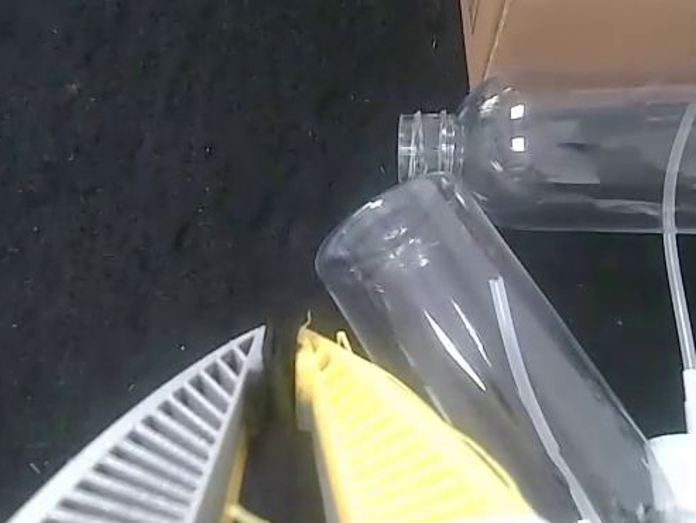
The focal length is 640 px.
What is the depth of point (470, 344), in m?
0.138
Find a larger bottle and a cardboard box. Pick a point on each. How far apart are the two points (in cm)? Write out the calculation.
Larger bottle: at (547, 160), depth ≈ 15.8 cm
Cardboard box: at (595, 2), depth ≈ 14.8 cm
Gap in the image plane ≈ 3.6 cm
Depth gap = 15.8 - 14.8 = 1.0 cm
Distance = sqrt(gap in the image plane^2 + depth gap^2) = sqrt(3.6^2 + 1.0^2) = 3.7 cm
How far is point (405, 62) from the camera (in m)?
0.204
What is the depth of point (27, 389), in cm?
17.8
